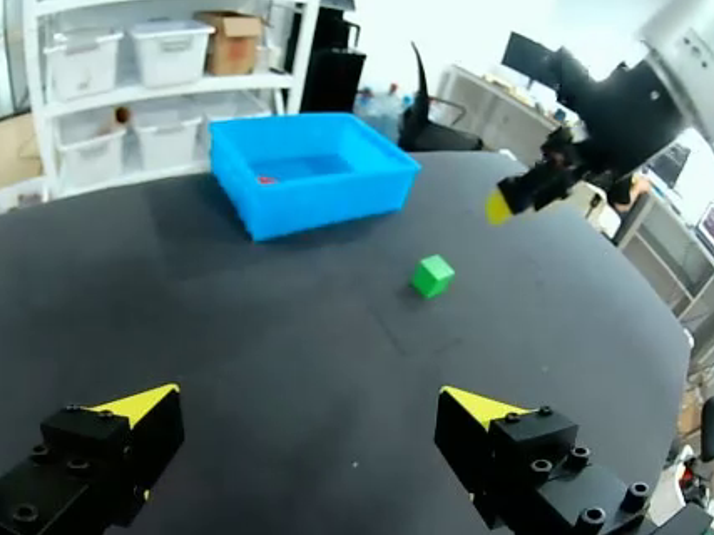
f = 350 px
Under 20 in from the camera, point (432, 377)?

Yes.

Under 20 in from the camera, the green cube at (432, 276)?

Yes.

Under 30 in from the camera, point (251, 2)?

No.

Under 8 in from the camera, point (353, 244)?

No.

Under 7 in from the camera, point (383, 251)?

No.

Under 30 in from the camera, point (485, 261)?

Yes.

